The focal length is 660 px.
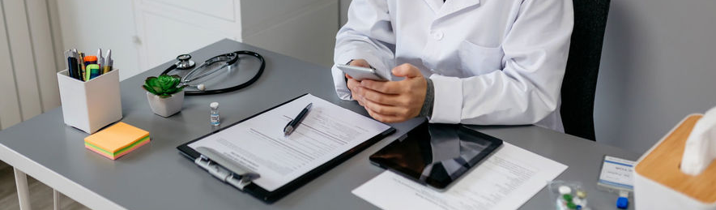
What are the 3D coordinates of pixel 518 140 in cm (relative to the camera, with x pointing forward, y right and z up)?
(111, 27, -6)

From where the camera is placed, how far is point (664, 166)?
0.80 m

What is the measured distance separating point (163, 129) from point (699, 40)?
138 centimetres

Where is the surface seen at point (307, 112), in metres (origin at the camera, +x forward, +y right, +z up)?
(1.19, -0.09, -0.01)

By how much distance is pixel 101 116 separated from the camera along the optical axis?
1124 millimetres

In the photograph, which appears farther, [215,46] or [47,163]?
[215,46]

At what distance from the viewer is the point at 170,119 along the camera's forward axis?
1175mm

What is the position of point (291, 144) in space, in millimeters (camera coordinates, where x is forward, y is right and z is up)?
(1077, -110, -65)

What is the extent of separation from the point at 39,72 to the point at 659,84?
2.14 m

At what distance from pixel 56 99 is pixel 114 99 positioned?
1597 mm

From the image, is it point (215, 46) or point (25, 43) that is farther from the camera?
point (25, 43)

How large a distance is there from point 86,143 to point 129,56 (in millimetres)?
1378

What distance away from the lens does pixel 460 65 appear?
4.54 ft

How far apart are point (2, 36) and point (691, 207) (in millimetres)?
2252

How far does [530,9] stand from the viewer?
1.23m

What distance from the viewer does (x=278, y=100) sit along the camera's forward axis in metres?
1.26

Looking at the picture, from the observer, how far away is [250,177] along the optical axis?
0.96 meters

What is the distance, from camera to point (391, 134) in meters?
1.14

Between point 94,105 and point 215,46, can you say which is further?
point 215,46

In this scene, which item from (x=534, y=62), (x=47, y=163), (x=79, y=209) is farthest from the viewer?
(x=79, y=209)

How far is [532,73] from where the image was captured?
3.93 ft

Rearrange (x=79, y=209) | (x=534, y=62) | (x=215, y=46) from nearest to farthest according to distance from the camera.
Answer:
(x=534, y=62)
(x=215, y=46)
(x=79, y=209)

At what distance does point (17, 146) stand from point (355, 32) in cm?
71
